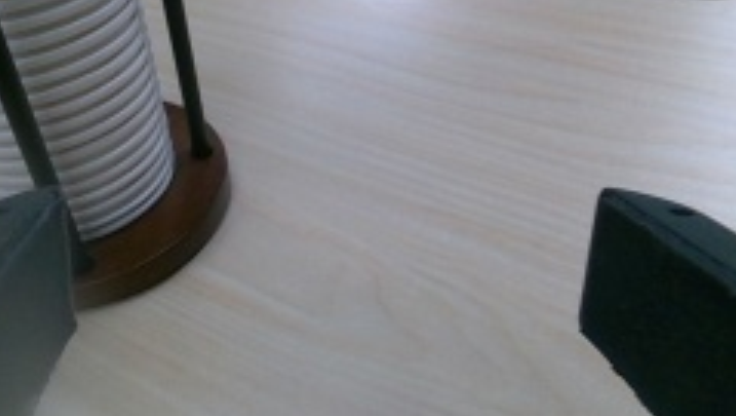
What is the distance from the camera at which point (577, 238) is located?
0.231m

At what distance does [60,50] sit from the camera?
0.541 feet

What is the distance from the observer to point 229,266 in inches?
8.52

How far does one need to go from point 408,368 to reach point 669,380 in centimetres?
11.1

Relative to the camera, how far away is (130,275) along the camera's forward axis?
19.9 centimetres

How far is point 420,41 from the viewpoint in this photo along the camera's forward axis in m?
0.321

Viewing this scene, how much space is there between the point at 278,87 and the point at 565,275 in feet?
0.471

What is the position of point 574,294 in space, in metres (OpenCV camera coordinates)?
(0.061, 0.026, 0.214)

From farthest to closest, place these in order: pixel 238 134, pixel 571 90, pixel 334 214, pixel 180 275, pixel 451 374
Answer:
1. pixel 571 90
2. pixel 238 134
3. pixel 334 214
4. pixel 180 275
5. pixel 451 374

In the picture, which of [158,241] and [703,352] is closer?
[703,352]

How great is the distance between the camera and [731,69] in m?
0.305

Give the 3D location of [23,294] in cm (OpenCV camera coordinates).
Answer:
(-4.1, 1.1, 7.6)

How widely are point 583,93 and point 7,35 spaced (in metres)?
0.224

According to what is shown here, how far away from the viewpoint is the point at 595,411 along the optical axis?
18.6 cm

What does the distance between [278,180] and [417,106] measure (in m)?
0.071

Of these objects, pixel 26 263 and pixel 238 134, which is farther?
pixel 238 134

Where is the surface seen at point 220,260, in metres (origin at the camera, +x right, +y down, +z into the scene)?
(-0.049, 0.017, 0.218)

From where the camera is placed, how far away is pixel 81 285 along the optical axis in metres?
0.193

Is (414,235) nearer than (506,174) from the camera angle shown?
Yes

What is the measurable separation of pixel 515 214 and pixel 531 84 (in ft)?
0.268

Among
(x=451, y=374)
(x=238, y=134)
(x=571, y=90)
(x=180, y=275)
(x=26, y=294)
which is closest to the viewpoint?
(x=26, y=294)

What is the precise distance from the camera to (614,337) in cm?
9.7

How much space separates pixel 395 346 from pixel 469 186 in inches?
2.95
